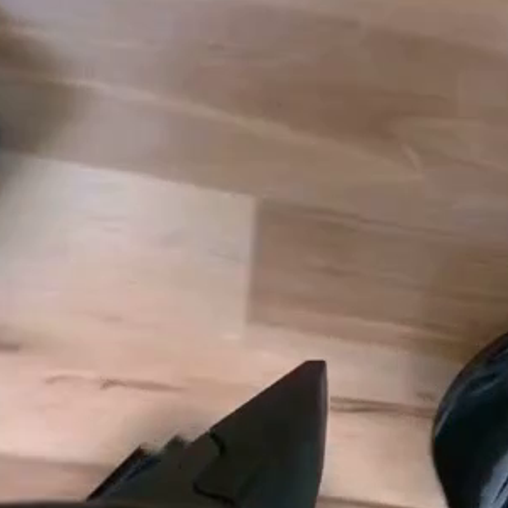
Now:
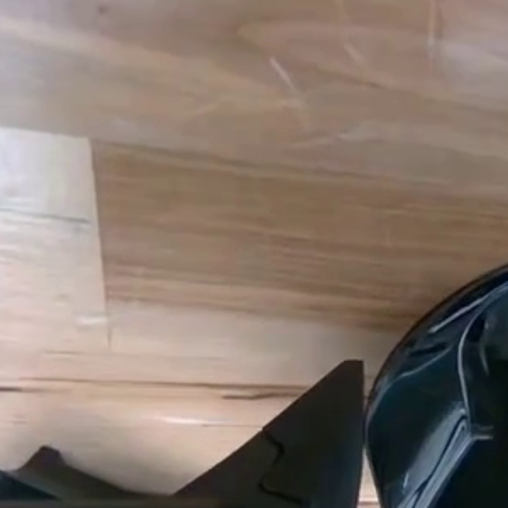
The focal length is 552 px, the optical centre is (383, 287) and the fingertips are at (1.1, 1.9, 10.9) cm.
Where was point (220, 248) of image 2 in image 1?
[344, 286]
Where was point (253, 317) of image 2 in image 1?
[359, 343]
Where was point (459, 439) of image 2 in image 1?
out of view
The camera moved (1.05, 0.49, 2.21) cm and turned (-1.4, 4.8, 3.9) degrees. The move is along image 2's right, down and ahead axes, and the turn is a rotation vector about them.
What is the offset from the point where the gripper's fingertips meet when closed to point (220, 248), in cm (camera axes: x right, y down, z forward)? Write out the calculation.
Same point in image 1: (344, 286)
Lens distortion: small
With the camera's turn undone = (344, 286) rotated by (1.4, -4.8, -3.9) degrees = (297, 277)
Disparity in x = 297 - 220 = 77 px
Pixels from centre = 297 - 383 = -86 px
Depth = (focal length * move right - pixels from centre * move ahead) / disparity = (552 * 1.05 - (-86) * 2.21) / 77 = (579.6 - (-190.06)) / 77 = 769.66 / 77 = 10.0 cm
Right of the camera = (x - centre x) * depth / focal length = (220 - 383) * 10.0 / 552 = -3.0 cm
Down from the camera = (y - centre y) * depth / focal length = (248 - 287) * 10.0 / 552 = -0.7 cm
From the fingertips = (right, down, depth) - fingertips = (-3.0, -0.7, 10.0) - (1.1, 1.9, 10.9) = (-4.1, -2.6, -0.9) cm
Would closing now pinch that exact spot? no
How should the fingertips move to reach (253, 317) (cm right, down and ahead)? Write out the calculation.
Same point in image 1: (359, 343)
Lens distortion: small
With the camera's turn undone = (359, 343) rotated by (1.4, -4.8, -3.9) degrees = (316, 333)
Disparity in x = 316 - 253 = 63 px
Pixels from centre = 316 - 383 = -67 px
Depth = (focal length * move right - pixels from centre * move ahead) / disparity = (552 * 1.05 - (-67) * 2.21) / 63 = (579.6 - (-148.07)) / 63 = 727.67 / 63 = 11.6 cm
Right of the camera = (x - centre x) * depth / focal length = (253 - 383) * 11.6 / 552 = -2.7 cm
Down from the camera = (y - centre y) * depth / focal length = (317 - 287) * 11.6 / 552 = 0.6 cm
From the fingertips = (right, down, depth) - fingertips = (-2.7, 0.6, 11.6) - (1.1, 1.9, 10.9) = (-3.8, -1.3, 0.7) cm
Would closing now pinch that exact spot? maybe
